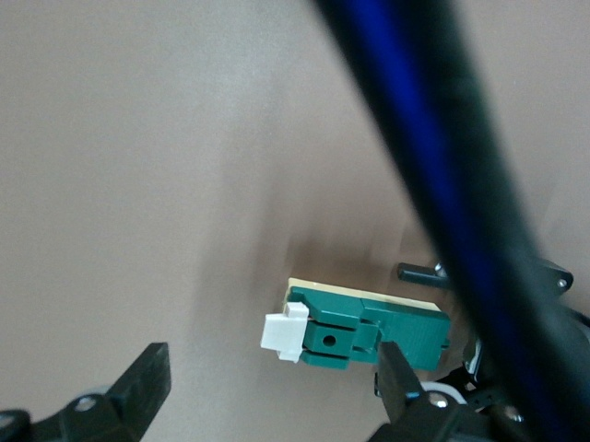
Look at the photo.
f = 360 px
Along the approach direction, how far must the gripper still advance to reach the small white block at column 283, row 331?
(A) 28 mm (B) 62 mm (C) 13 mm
(B)
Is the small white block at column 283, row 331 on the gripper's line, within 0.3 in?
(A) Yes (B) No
(B)
